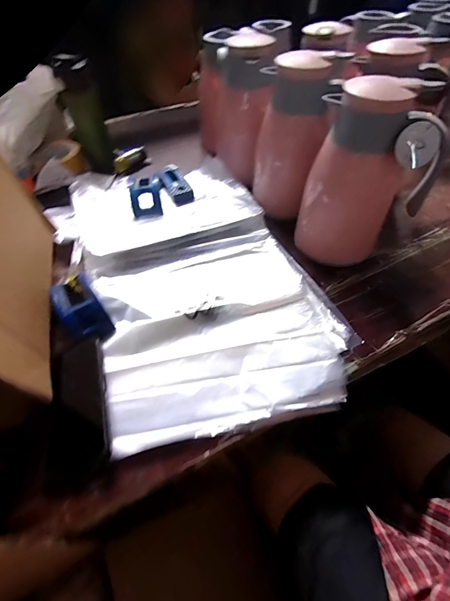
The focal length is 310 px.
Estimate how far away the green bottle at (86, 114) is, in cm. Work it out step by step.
Edges: (66, 53), (102, 173)
Real size: about 28.0 cm
Size in the image = sqrt((102 - 66)^2 + (173 - 53)^2) = 125 px
Distance from the camera = focal length * real size / size in the image = 310 * 28.0 / 125 = 69.4 cm
